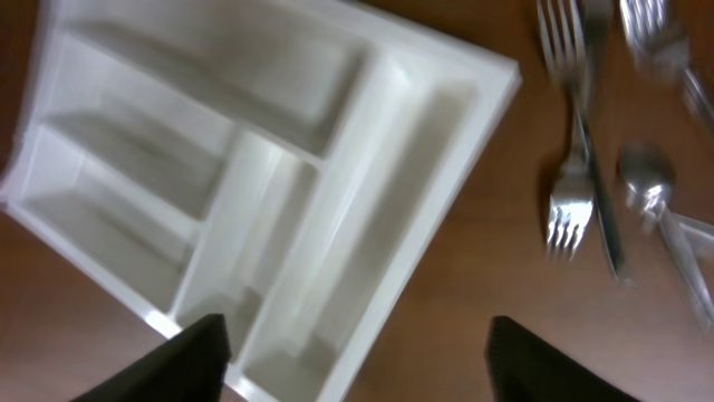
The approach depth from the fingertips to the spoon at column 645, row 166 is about 16.6 cm.
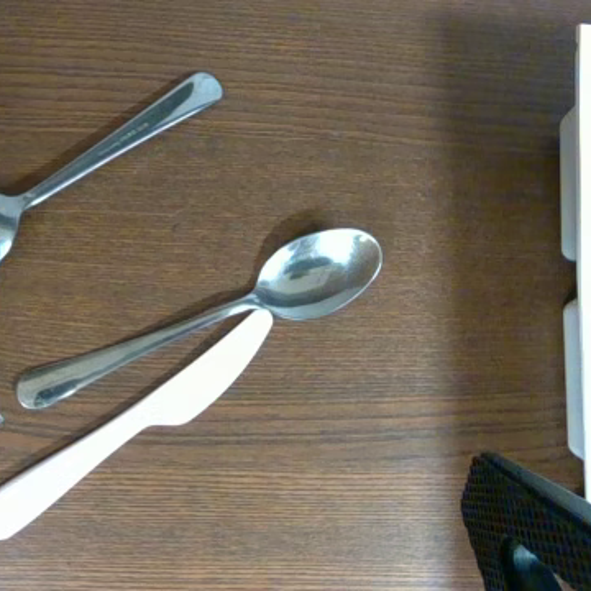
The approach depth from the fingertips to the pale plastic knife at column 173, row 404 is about 14.8 cm.
